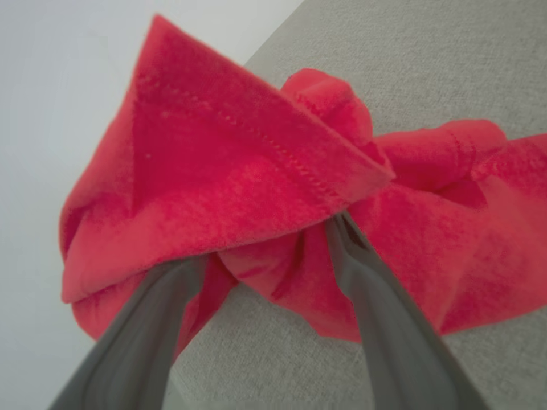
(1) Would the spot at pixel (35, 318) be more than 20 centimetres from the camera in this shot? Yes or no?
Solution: yes
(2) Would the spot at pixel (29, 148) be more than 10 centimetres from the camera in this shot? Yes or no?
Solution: yes
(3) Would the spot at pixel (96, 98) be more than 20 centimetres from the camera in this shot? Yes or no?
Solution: yes
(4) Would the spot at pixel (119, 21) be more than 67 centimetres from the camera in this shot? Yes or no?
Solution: no
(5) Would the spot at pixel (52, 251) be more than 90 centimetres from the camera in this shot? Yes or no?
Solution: no
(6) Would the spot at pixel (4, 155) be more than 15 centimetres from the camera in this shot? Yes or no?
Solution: yes
